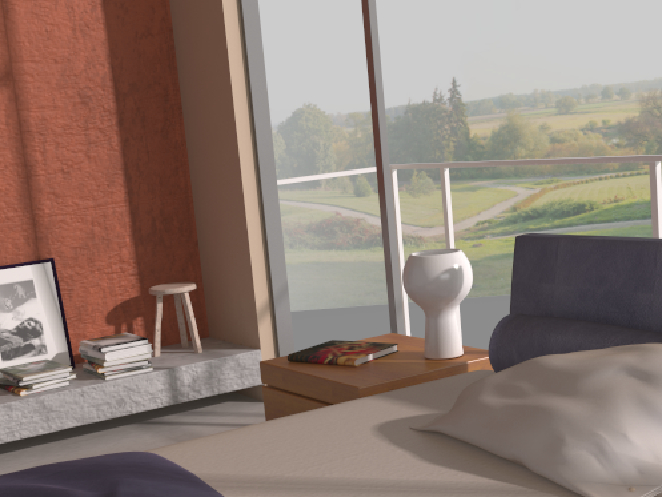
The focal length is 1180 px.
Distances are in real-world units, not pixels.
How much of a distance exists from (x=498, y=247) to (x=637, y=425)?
20.2 metres

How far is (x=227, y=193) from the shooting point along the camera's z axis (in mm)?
5881

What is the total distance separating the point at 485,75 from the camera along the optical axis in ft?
72.7

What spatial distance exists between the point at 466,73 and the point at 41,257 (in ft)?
56.3

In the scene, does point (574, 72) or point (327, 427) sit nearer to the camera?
point (327, 427)

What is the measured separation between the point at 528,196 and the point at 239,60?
17.1 m

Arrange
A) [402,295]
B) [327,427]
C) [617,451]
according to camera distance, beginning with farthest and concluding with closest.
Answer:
[402,295]
[327,427]
[617,451]

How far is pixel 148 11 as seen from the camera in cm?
606

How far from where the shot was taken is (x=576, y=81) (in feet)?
72.1

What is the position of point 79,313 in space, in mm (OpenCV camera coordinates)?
(-1274, 329, 5915)

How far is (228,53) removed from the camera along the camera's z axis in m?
5.66

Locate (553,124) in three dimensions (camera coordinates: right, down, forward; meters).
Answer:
(4.05, -2.24, 22.11)

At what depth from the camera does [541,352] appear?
3.21 metres

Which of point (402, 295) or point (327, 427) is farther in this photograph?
point (402, 295)

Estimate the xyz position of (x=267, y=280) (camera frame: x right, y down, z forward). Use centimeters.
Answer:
(-32, 16, 582)

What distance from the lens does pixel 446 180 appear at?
5819 mm

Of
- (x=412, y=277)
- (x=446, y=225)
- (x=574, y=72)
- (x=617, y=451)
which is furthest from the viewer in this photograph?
(x=574, y=72)

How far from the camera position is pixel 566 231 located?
2231 cm

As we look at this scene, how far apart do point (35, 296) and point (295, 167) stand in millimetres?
17177

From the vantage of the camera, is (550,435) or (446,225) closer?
(550,435)

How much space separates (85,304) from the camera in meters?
5.93

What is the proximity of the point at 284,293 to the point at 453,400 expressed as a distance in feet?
8.76

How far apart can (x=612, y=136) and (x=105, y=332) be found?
17.4 meters
